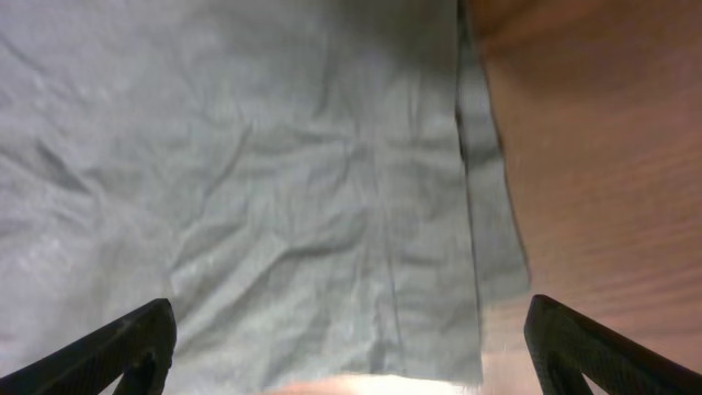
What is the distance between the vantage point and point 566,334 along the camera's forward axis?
0.242ft

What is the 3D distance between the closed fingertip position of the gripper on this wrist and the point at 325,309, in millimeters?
131

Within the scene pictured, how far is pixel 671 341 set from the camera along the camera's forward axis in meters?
0.18

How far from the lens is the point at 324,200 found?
0.20 meters

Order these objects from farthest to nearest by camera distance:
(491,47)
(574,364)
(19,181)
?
(19,181) → (491,47) → (574,364)

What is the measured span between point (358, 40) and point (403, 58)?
2.4 centimetres

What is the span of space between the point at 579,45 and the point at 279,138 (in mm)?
152

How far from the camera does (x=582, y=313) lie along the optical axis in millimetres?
187

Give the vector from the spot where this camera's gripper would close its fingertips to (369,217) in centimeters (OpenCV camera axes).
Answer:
(1.2, -2.3, 10.5)

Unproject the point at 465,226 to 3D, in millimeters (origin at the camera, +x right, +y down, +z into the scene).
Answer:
(63, 16, 189)

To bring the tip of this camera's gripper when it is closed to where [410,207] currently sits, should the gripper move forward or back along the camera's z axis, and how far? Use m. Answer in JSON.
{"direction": "forward", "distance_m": 0.098}

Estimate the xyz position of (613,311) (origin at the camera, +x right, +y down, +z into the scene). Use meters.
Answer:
(0.138, 0.060, 0.183)

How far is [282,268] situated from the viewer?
0.720 feet

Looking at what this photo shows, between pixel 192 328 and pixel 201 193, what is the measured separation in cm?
9.9

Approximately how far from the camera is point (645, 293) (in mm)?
178

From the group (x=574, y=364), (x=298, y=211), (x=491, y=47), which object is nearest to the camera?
(x=574, y=364)

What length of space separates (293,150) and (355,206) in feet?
0.15

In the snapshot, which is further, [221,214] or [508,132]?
[221,214]

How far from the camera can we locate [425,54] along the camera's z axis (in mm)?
171

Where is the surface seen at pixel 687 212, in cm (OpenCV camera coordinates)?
(15.9, 0.8, 16.5)

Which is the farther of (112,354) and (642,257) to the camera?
(642,257)

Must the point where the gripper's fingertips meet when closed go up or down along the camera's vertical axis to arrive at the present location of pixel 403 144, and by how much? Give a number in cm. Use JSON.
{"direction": "up", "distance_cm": 6.2}

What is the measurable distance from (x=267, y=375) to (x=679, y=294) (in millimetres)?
242

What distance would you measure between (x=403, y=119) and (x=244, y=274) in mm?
137

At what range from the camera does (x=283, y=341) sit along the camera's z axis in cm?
23.3

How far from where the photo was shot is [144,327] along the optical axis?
85mm

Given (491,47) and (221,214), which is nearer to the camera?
(491,47)
